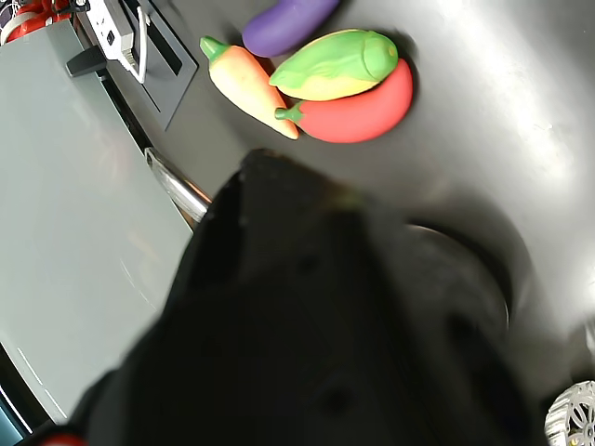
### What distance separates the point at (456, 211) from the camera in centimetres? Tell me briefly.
32.3 centimeters or so.

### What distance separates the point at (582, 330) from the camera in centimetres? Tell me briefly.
27.4 centimeters or so.

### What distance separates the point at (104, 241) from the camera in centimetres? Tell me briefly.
58.8 centimeters or so.

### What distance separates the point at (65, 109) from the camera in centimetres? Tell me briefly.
57.4 centimeters or so.

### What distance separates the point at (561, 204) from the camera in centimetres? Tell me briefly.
25.2 centimeters or so.

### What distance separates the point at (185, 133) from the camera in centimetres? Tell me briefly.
53.4 centimeters or so.

